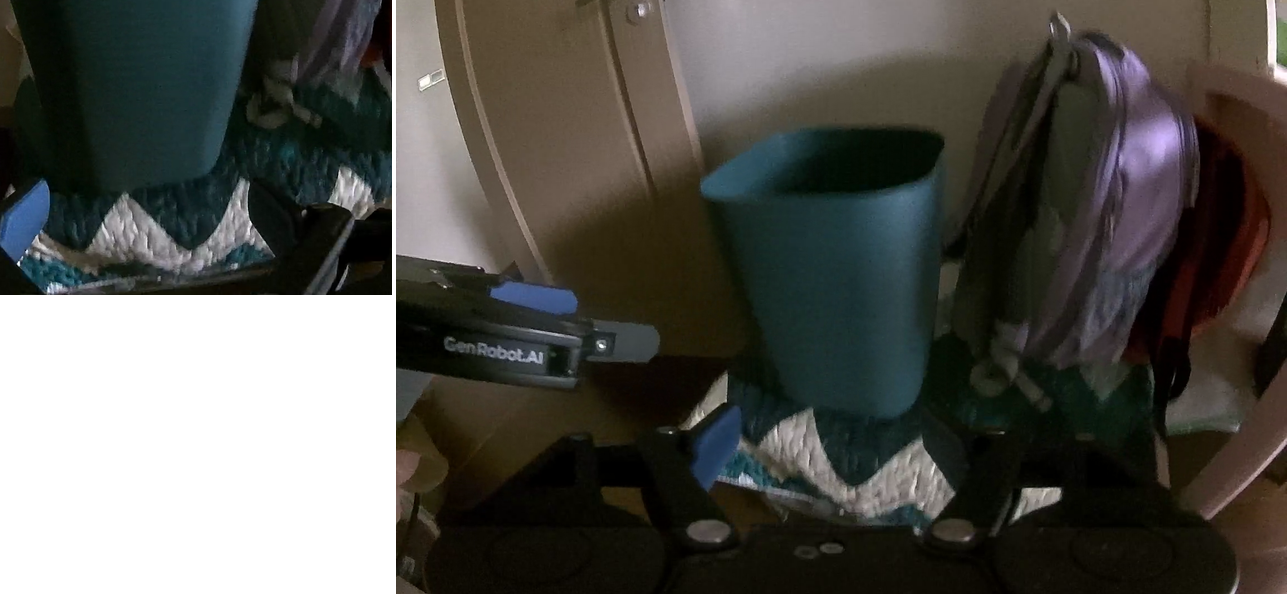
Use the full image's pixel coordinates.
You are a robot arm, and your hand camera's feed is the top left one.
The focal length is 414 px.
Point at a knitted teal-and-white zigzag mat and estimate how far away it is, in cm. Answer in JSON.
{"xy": [169, 231], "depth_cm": 45.8}
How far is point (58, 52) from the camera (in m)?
0.314
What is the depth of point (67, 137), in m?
0.402
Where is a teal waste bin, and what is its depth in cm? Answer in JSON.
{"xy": [137, 44], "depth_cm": 31.3}
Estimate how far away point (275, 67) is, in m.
0.521
